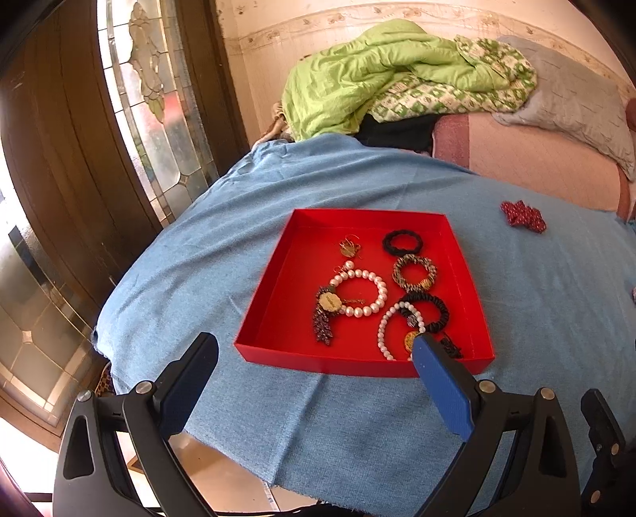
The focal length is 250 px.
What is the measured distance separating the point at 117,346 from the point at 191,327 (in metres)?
0.147

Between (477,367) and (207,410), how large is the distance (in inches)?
10.27

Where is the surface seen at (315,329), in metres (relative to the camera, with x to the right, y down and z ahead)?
(-0.001, 0.065, 0.242)

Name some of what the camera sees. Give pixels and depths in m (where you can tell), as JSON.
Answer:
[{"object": "patterned hair tie", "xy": [413, 273]}, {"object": "pearl bracelet", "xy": [360, 292]}, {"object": "red tray", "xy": [274, 286], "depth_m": 0.297}, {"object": "ruffled black tie", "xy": [429, 310]}, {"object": "stained-glass door", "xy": [151, 100]}, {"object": "black scrunchie", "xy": [402, 241], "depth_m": 0.337}]

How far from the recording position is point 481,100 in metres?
0.436

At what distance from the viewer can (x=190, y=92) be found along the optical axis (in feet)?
2.331

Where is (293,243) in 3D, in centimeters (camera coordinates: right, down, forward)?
(-3.4, -3.3, 35.8)

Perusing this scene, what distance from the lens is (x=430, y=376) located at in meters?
0.091

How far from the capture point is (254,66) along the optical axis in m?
0.852

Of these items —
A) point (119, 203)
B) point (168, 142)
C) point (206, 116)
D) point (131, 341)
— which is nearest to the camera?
point (131, 341)

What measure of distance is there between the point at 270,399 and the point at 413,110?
2.396ft

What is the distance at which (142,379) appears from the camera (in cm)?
22.1

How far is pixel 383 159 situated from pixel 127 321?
627mm

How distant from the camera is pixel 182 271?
13.31 inches

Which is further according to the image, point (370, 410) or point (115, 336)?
point (115, 336)

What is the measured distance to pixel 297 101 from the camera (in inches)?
25.79

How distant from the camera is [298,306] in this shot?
0.272 m

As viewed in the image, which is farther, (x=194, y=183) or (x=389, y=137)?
(x=194, y=183)
